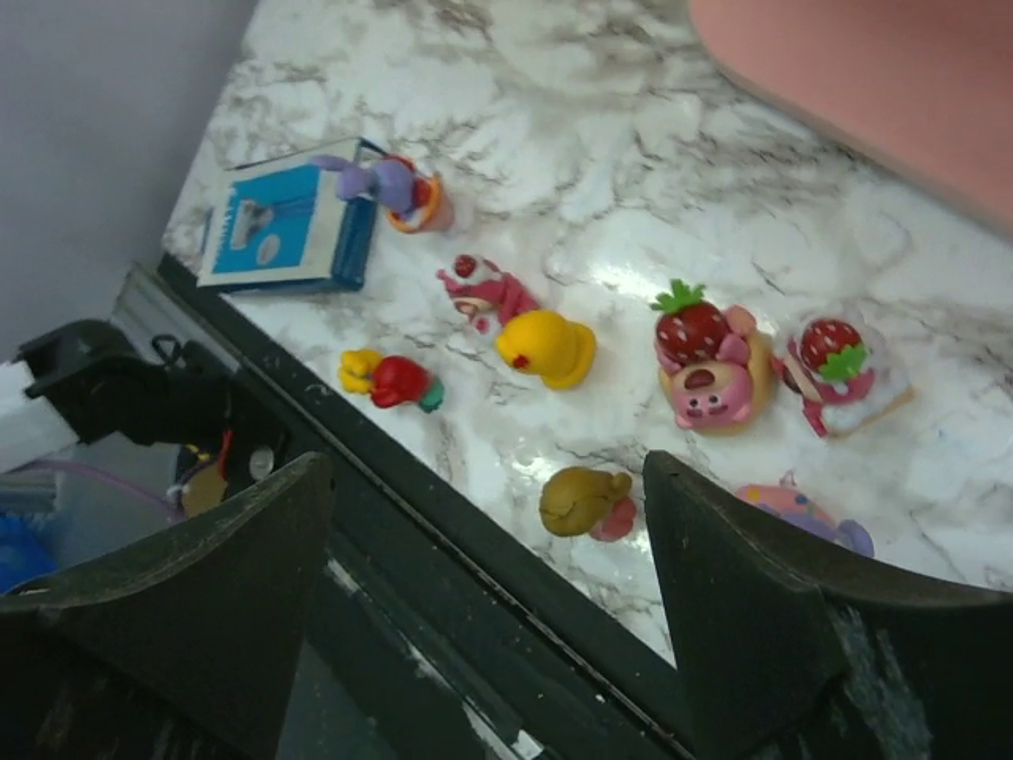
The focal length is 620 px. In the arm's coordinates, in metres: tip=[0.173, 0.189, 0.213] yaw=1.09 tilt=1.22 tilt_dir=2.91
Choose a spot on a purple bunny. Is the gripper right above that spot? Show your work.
Purple bunny: pixel (385, 181)
Going straight down, the gripper lands at: (721, 510)
Offset right in the image ≈ -0.158 m
Offset up in the image ≈ 0.201 m
Image right, in the arm's axes = (cos(yaw), sin(yaw)) = (cos(1.09), sin(1.09)) = (0.462, 0.887)
Image up, in the arm's axes = (-sin(yaw), cos(yaw)) = (-0.887, 0.462)
Move = offset right * image right + offset up * image up = -0.158 * (0.462, 0.887) + 0.201 * (-0.887, 0.462) = (-0.251, -0.047) m
Goal = tip + move = (0.173, 0.189) + (-0.251, -0.047) = (-0.078, 0.142) m
Length of the move = sqrt((-0.251)^2 + (-0.047)^2) = 0.255 m
Lined up (within 0.02 m)? 0.255 >= 0.02, so no
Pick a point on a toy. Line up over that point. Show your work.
Toy: pixel (550, 347)
Going straight down, the gripper lands at: (721, 510)
Offset right in the image ≈ -0.065 m
Offset up in the image ≈ 0.084 m
Image right, in the arm's axes = (cos(yaw), sin(yaw)) = (cos(1.09), sin(1.09)) = (0.462, 0.887)
Image up, in the arm's axes = (-sin(yaw), cos(yaw)) = (-0.887, 0.462)
Move = offset right * image right + offset up * image up = -0.065 * (0.462, 0.887) + 0.084 * (-0.887, 0.462) = (-0.105, -0.019) m
Goal = tip + move = (0.173, 0.189) + (-0.105, -0.019) = (0.068, 0.170) m
Length of the move = sqrt((-0.105)^2 + (-0.019)^2) = 0.107 m
Lined up already (within 0.02 m)? 0.107 >= 0.02, so no
